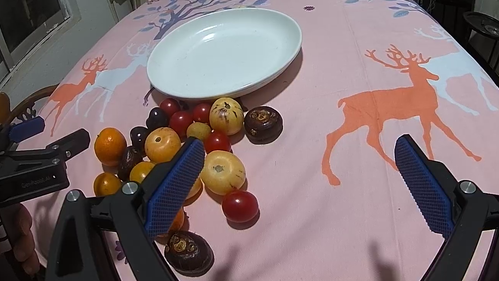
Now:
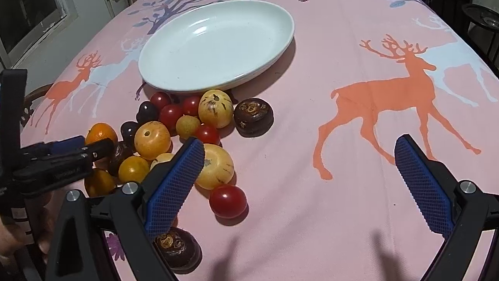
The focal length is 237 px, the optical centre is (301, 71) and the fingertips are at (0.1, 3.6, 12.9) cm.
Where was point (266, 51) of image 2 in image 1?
[273, 59]
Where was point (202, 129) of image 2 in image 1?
[213, 136]
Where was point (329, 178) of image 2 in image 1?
[337, 184]
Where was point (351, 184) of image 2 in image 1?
[357, 190]
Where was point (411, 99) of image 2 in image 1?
[414, 108]
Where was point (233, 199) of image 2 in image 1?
[245, 204]
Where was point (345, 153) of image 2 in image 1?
[352, 160]
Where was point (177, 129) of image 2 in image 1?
[187, 135]
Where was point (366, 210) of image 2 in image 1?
[371, 216]
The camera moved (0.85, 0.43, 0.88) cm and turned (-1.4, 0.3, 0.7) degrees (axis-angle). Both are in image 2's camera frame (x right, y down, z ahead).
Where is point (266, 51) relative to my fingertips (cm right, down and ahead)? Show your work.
In image 1: (273, 59)
Lens distortion: small
Corrected for the turn = (273, 59) rotated by (1.4, -0.3, -0.7) degrees = (272, 54)
Parallax in x = 272 - 266 = 6 px, too small to triangulate
Depth by eye ≈ 35.2 cm
Right of the camera = (x - centre x) · depth / focal length = (266 - 301) · 35.2 / 237 = -5.2 cm
Down from the camera = (y - centre y) · depth / focal length = (51 - 71) · 35.2 / 237 = -3.0 cm
Offset = (right, down, depth) - fingertips = (-5.2, -3.0, 35.2) - (0.1, 3.6, 12.9) = (-5.3, -6.6, 22.3) cm
Is that point where the fingertips would close? no
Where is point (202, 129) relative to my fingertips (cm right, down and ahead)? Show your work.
In image 1: (213, 136)
Lens distortion: too large to triangulate
Depth by eye ≈ 21.7 cm
Right of the camera ≈ -9.9 cm
Down from the camera ≈ 5.8 cm
Offset = (right, down, depth) - fingertips = (-9.9, 5.8, 21.7) - (0.1, 3.6, 12.9) = (-10.0, 2.2, 8.8) cm
Is that point where the fingertips would close? no
